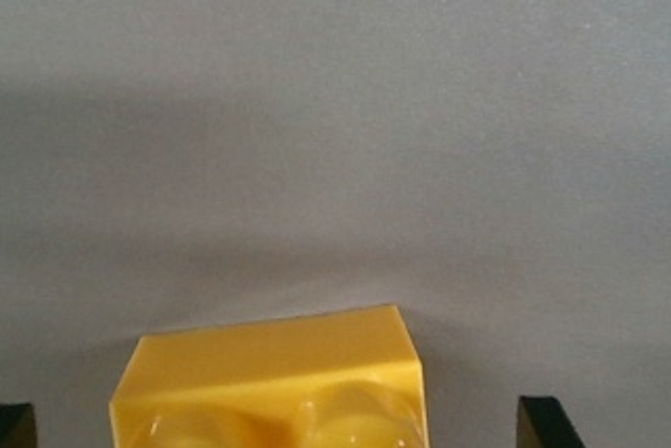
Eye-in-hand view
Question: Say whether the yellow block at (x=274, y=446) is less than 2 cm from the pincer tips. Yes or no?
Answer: yes

